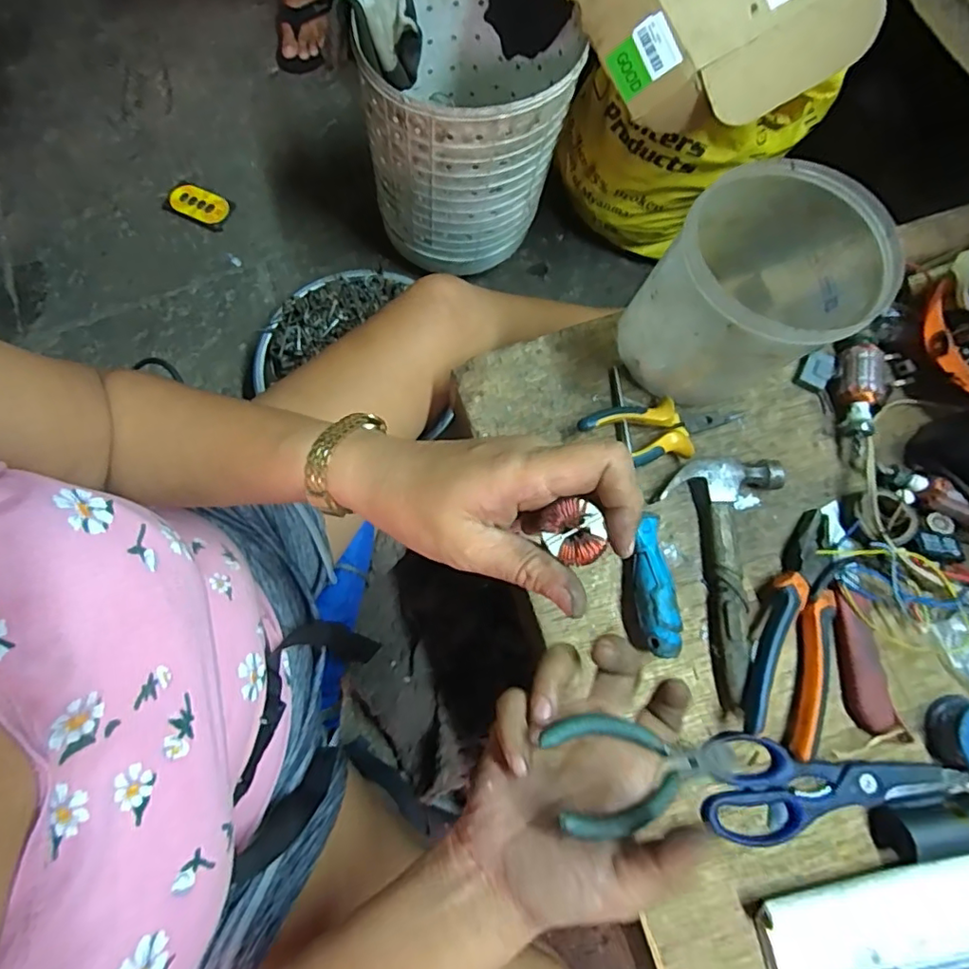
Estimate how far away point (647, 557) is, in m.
0.47
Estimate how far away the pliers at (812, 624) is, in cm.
44.7
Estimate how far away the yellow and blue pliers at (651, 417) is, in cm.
50.9
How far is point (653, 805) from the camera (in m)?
0.27
